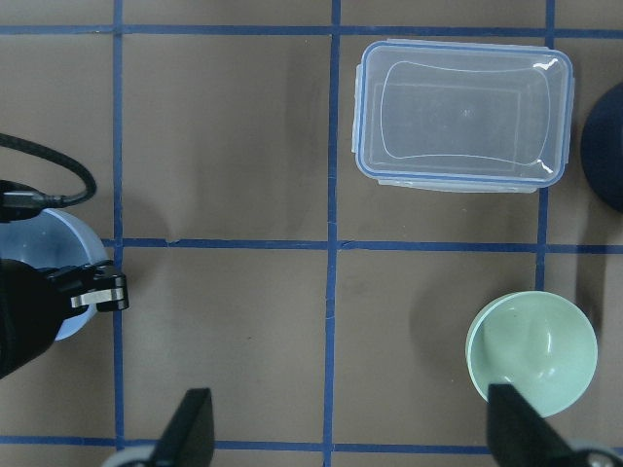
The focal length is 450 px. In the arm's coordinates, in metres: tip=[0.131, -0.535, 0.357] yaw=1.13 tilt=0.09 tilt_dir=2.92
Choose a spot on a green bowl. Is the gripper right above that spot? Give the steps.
Green bowl: at (531, 340)
Spot straight below the gripper: (331, 282)
Gap right in the picture: about 0.227 m
Gap up in the picture: about -0.069 m
Picture right, in the arm's axes = (cos(yaw), sin(yaw)) = (cos(1.13), sin(1.13)) = (0.427, 0.904)
Picture up, in the arm's axes = (-sin(yaw), cos(yaw)) = (-0.904, 0.427)
Move = gap right * picture right + gap up * picture up = 0.227 * (0.427, 0.904) + (-0.069) * (-0.904, 0.427) = (0.159, 0.176) m
Goal = tip + move = (0.131, -0.535) + (0.159, 0.176) = (0.290, -0.359) m
Length of the move = sqrt(0.159^2 + 0.176^2) = 0.237 m
Lined up (within 0.02 m)? 0.237 >= 0.02, so no
